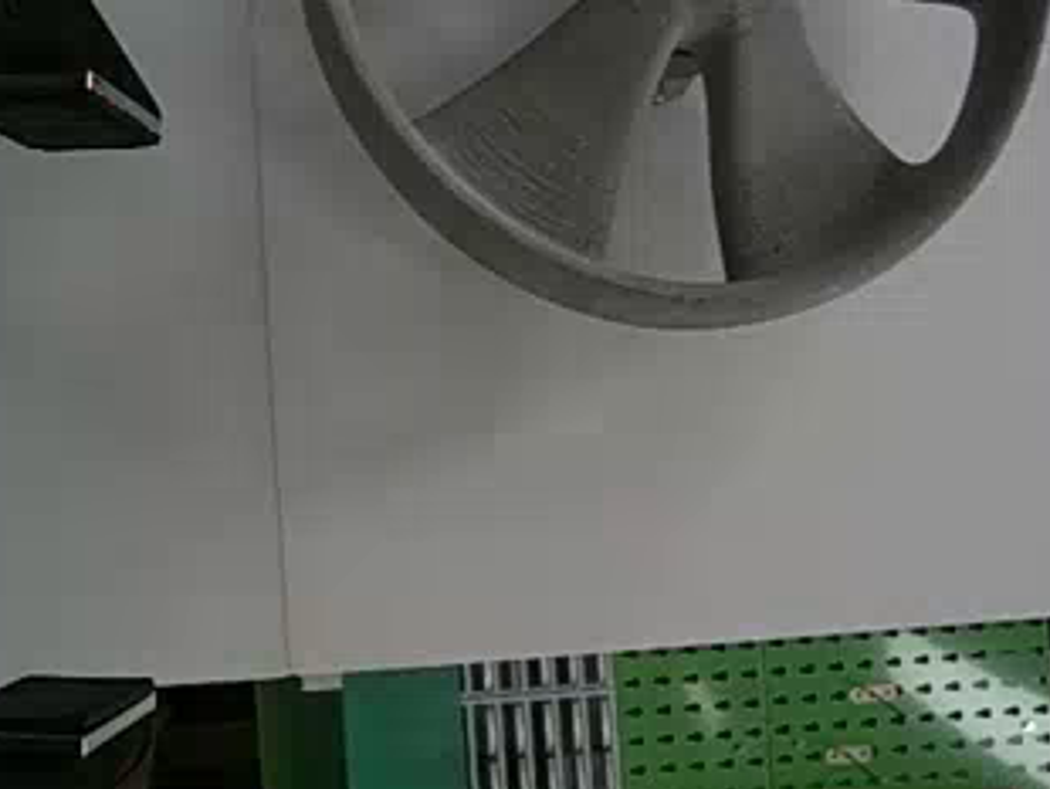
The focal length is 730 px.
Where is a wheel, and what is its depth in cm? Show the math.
Location: (506, 164)
Opposite edges: (377, 164), (990, 164)
Size in the image = 990 - 377 = 613 px
Real size ≈ 23.1 cm
Distance = focal length * real size / size in the image = 730 * 23.1 / 613 = 27.5 cm
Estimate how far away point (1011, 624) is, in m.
1.223
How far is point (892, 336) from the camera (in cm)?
36.7
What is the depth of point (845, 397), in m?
0.366
